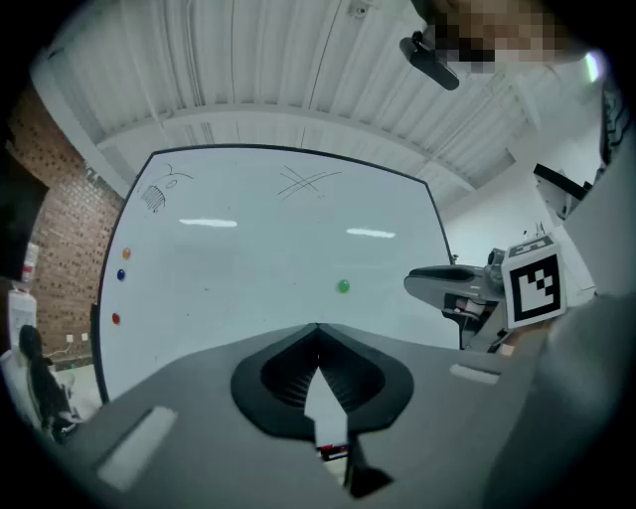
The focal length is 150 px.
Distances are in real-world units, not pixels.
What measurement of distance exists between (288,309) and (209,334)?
7.15 inches

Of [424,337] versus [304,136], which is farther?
[304,136]

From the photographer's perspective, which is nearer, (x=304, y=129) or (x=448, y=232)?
(x=304, y=129)

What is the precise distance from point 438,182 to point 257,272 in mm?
3391

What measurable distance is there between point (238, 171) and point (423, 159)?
2.58 metres

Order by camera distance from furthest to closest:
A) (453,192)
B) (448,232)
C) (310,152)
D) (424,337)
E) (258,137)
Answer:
(448,232) → (453,192) → (258,137) → (310,152) → (424,337)

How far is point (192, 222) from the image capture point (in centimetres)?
30.7

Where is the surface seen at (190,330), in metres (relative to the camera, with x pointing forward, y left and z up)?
(0.242, 0.276, -0.163)

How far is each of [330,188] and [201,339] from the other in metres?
0.51

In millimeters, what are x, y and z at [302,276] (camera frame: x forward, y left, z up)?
(337, 38, -51)

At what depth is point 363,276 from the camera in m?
0.37

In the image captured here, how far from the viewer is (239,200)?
353 millimetres

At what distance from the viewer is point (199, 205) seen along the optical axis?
0.32m

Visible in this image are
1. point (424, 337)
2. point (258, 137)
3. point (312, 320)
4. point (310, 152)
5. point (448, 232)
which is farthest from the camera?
point (448, 232)

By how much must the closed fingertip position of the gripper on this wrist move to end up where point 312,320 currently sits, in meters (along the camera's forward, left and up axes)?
(0.203, 0.022, -0.092)

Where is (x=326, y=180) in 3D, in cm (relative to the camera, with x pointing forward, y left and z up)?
(43.9, -2.3, 23.2)

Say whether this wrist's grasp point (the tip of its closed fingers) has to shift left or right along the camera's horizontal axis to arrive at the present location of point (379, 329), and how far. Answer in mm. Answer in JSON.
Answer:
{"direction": "right", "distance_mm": 144}

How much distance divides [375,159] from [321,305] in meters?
2.38

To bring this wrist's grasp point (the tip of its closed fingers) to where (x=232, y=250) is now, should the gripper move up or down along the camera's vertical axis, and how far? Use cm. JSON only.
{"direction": "up", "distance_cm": 6.4}

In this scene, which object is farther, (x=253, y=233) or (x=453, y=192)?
(x=453, y=192)

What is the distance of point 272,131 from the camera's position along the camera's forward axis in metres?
1.38

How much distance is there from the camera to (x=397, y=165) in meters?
2.04

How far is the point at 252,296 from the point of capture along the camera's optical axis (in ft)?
0.98

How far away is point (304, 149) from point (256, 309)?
0.52 m

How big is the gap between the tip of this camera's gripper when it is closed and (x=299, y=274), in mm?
233

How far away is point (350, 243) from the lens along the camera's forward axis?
1.288 ft

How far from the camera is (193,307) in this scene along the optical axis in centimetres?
25.8
